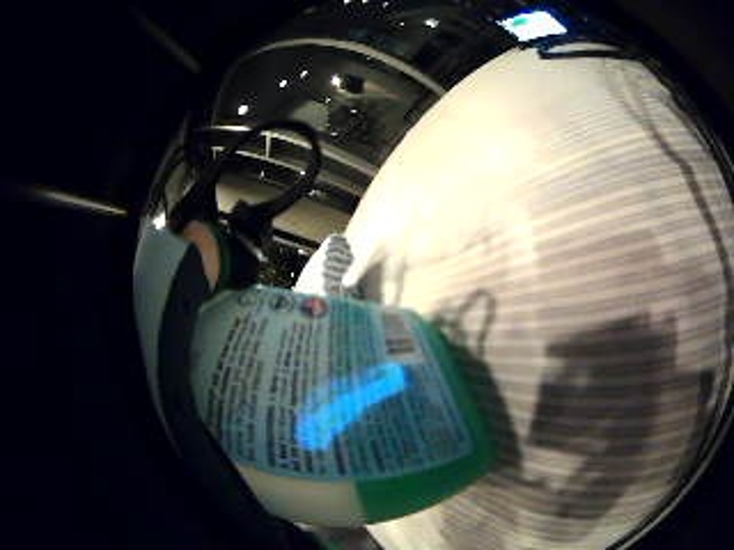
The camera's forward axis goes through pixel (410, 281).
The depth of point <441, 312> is 9.6 cm.
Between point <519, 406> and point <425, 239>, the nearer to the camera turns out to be point <519, 406>.
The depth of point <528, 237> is 6.2 cm.
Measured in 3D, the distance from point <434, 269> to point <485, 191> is 5.9 cm.
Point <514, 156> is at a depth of 7.5 cm.
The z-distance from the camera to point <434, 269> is 11.4 cm.
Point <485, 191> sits 9.1 cm from the camera.
